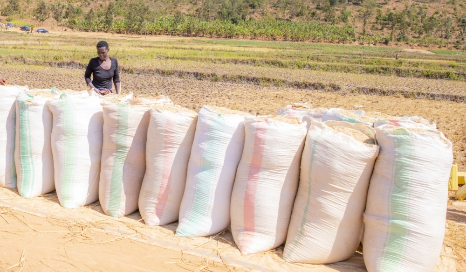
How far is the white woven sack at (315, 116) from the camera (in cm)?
360.9
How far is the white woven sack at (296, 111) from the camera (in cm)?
367.8
